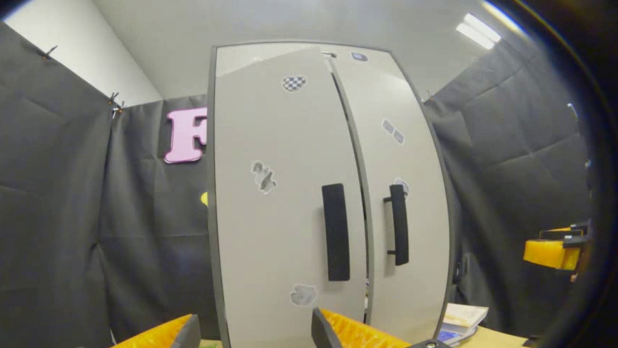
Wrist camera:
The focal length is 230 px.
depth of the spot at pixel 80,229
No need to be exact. Around 21 in
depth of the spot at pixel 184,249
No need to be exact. Around 32 in
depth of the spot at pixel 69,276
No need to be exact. Around 15 in
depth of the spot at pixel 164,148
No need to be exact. Around 37 in
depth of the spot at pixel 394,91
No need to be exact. Around 21 in
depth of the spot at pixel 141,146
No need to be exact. Around 35 in
